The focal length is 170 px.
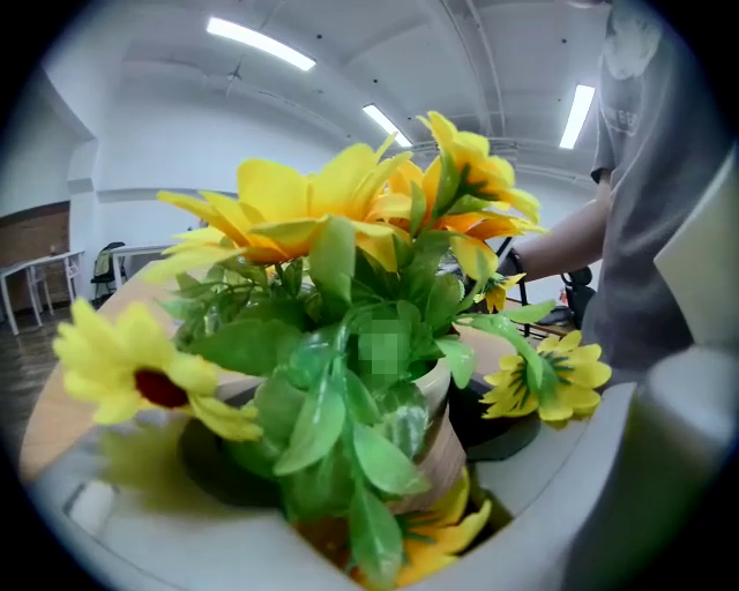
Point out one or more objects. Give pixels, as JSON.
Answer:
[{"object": "leaves", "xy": [311, 414]}, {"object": "pot", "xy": [448, 428]}]

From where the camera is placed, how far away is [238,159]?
1.91 metres

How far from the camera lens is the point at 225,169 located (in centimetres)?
183.4

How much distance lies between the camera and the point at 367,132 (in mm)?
2929

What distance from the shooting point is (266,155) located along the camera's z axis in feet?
7.16

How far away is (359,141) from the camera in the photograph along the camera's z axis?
3.00 metres

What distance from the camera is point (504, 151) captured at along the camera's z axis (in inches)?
86.46

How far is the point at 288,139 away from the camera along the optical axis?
230.2 cm
